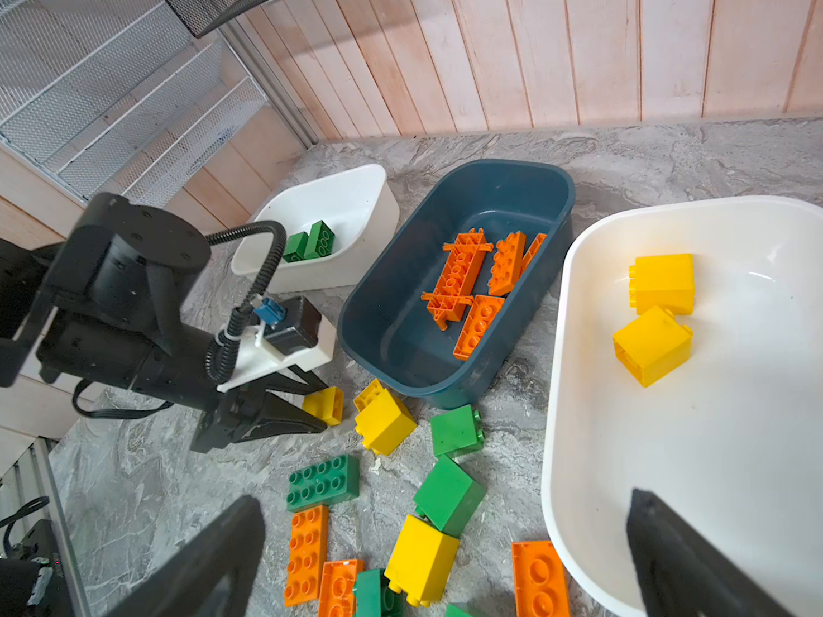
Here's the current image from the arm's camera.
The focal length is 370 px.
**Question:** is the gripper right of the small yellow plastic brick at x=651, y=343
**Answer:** No.

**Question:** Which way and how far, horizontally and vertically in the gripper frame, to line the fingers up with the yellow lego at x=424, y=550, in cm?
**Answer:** In the gripper's frame, pointing the fingers straight at the yellow lego at x=424, y=550 calls for a shift of 0.9 cm left and 17.1 cm down.

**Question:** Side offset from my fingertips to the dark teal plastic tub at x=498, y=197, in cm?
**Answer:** About 7.0 cm right, I think.

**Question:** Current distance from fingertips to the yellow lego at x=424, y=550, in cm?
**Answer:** The yellow lego at x=424, y=550 is 19.5 cm away.

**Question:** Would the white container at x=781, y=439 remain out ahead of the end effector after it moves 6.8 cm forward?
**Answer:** Yes.

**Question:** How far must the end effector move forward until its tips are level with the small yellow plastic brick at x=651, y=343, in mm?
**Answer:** Roughly 158 mm.

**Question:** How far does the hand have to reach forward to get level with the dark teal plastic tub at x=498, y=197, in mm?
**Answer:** Close to 369 mm.

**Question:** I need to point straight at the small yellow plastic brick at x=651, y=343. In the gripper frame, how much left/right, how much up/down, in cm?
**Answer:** You'd move 15.0 cm right and 5.6 cm down.

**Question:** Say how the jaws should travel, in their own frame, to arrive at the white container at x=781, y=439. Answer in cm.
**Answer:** Go 21.1 cm right, 8.7 cm down and 10.5 cm forward.

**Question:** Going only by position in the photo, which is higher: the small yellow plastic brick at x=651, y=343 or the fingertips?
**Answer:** The small yellow plastic brick at x=651, y=343 is higher in the photo.

